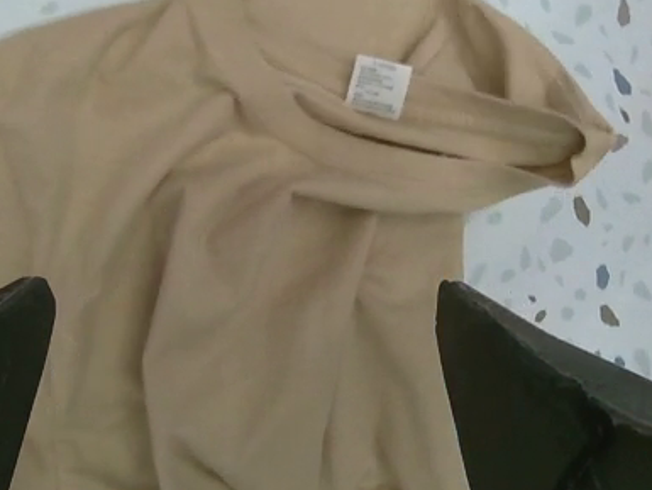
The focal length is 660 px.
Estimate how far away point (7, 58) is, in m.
0.30
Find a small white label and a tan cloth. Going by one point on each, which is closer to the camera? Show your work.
Small white label: at (378, 82), depth ≈ 35.5 cm
Tan cloth: at (243, 239), depth ≈ 32.2 cm
Compare the depths: 32.2 < 35.5
Closer to the camera: tan cloth
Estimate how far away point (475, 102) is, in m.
0.36
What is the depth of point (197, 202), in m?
0.31
